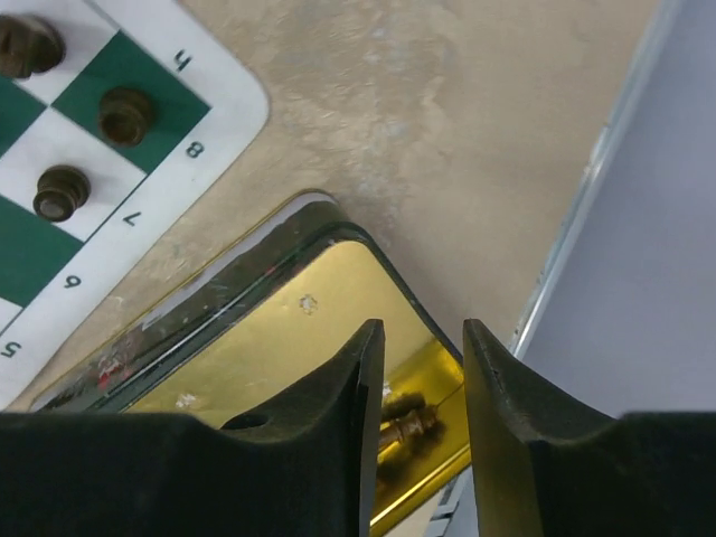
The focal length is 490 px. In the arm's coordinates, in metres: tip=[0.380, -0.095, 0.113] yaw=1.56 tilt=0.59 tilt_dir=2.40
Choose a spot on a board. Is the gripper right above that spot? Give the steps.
Board: at (35, 269)
Spot straight below the gripper: (336, 218)
Offset right in the picture ~ -0.122 m
Offset up in the picture ~ -0.001 m
Picture right, in the arm's axes = (cos(yaw), sin(yaw)) = (cos(1.56), sin(1.56)) = (0.011, 1.000)
Picture up, in the arm's axes = (-sin(yaw), cos(yaw)) = (-1.000, 0.011)
Move = offset right * picture right + offset up * picture up = -0.122 * (0.011, 1.000) + (-0.001) * (-1.000, 0.011) = (0.000, -0.122) m
New position = tip + move = (0.380, -0.095) + (0.000, -0.122) = (0.380, -0.217) m
Distance to move = sqrt(0.000**2 + (-0.122)**2) = 0.122 m
Lined up (within 0.02 m)? 0.122 >= 0.02, so no
